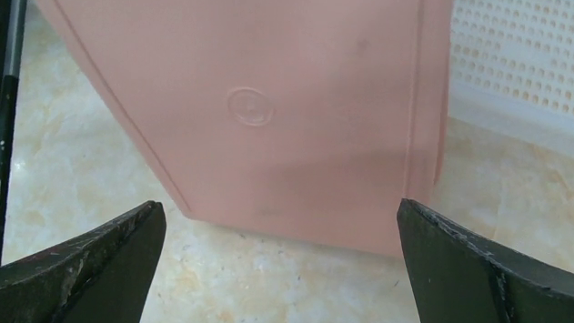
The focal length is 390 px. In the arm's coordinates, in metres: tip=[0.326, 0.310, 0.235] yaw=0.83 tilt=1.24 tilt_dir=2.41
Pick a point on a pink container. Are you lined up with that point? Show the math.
Pink container: at (257, 42)
Where the gripper would land if lowered straight down: (290, 265)
Error right in the image ≈ -0.011 m
Error up in the image ≈ 0.071 m
Image right, in the arm's axes = (cos(yaw), sin(yaw)) = (cos(0.83), sin(0.83)) = (0.675, 0.738)
Image up, in the arm's axes = (-sin(yaw), cos(yaw)) = (-0.738, 0.675)
Move = error right * image right + error up * image up = -0.011 * (0.675, 0.738) + 0.071 * (-0.738, 0.675) = (-0.060, 0.040) m
Goal = tip + move = (0.326, 0.310) + (-0.060, 0.040) = (0.266, 0.350) m
Distance to move = sqrt((-0.060)^2 + 0.040^2) = 0.072 m
Lined up (within 0.02 m)? 0.072 >= 0.02, so no
